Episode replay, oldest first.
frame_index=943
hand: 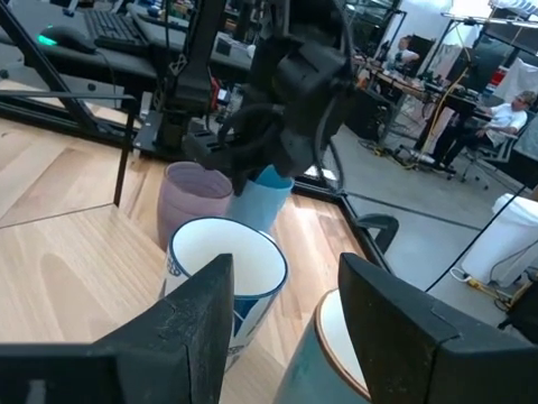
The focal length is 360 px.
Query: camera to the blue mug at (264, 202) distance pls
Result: 501 millimetres
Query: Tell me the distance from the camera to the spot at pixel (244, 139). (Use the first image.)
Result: 418 millimetres
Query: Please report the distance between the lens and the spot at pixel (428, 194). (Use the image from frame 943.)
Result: 3884 millimetres
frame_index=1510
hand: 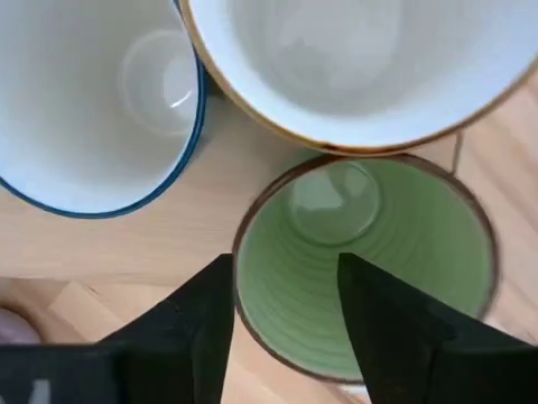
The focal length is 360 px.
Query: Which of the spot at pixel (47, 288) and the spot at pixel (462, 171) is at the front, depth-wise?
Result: the spot at pixel (462, 171)
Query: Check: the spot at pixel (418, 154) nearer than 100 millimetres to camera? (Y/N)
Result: N
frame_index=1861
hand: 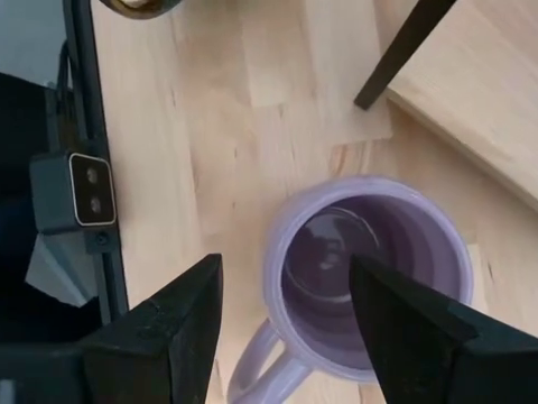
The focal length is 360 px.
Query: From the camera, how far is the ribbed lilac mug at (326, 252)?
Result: 245 millimetres
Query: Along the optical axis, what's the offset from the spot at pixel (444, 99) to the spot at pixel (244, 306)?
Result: 38 millimetres
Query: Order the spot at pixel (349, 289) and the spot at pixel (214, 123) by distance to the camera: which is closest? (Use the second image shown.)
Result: the spot at pixel (349, 289)
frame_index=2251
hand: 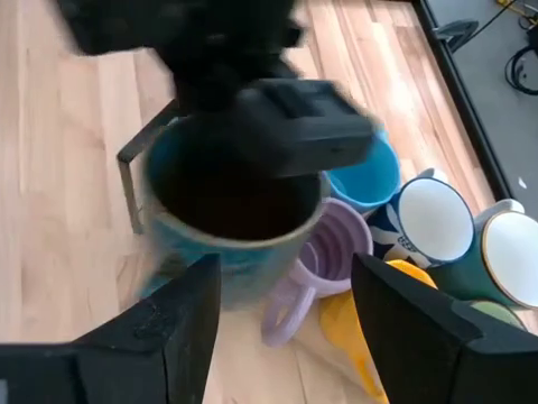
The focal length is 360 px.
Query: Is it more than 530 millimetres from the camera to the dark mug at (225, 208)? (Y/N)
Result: N
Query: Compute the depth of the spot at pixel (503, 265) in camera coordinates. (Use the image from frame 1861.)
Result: 250 millimetres
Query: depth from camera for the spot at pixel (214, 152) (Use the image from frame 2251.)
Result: 234 millimetres
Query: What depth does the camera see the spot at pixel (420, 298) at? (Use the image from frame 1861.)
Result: 76 millimetres
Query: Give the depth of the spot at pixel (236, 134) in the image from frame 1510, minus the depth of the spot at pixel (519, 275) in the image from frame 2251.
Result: -112 millimetres
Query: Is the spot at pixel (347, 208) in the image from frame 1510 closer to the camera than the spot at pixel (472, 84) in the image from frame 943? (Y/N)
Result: Y
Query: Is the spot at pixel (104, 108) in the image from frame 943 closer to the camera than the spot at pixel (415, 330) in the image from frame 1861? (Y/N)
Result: N
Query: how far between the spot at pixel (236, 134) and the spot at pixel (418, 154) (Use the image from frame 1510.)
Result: 125 millimetres
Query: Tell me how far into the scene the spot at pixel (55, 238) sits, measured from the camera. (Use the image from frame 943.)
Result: 359 millimetres
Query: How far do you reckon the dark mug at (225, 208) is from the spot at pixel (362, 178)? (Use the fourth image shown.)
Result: 225 millimetres
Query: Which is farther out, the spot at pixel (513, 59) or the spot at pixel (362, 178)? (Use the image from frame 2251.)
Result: the spot at pixel (513, 59)
